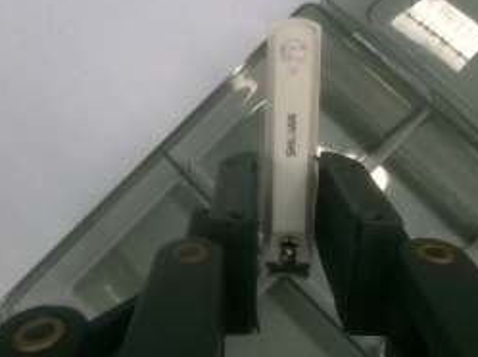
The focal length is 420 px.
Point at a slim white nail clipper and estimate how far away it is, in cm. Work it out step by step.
Position in the image: (292, 41)
Endpoints: (288, 273), (294, 20)
Apparent span = √((294 - 288)² + (273 - 20)²) = 253 px
Actual span ≈ 5.4 cm
Depth = focal length · actual span / apparent span = 420 · 5.4 / 253 = 9.0 cm
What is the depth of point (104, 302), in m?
0.153
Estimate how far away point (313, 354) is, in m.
0.149
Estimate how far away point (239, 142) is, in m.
0.162
